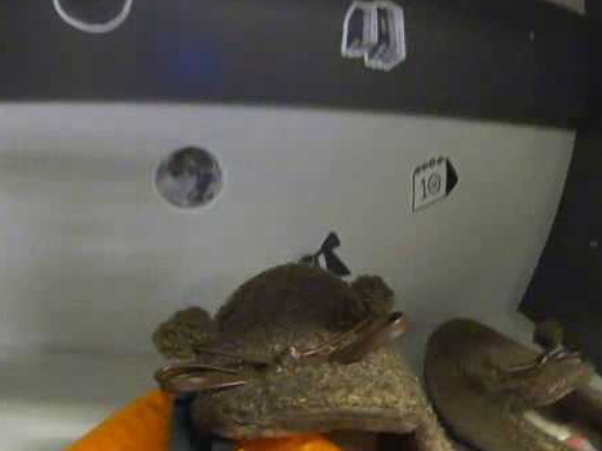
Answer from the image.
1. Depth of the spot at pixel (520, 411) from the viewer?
20.0 centimeters
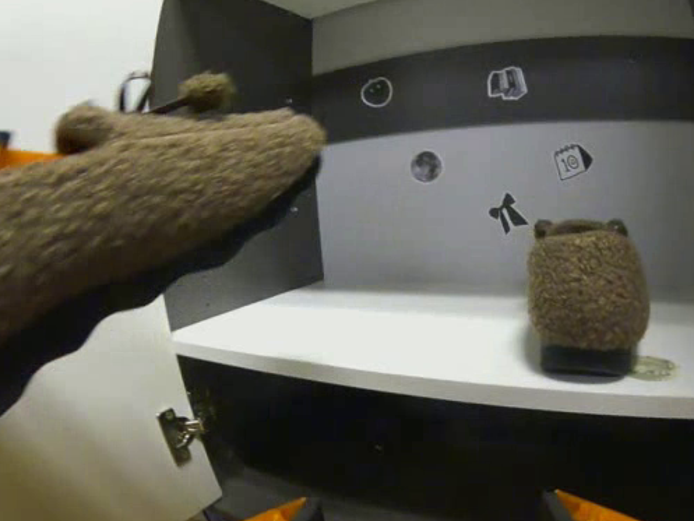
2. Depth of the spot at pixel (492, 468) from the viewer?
40.5 centimeters
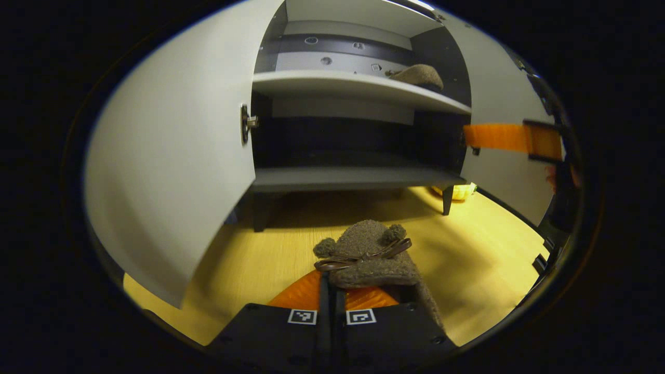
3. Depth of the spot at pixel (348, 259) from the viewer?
11.3 centimeters
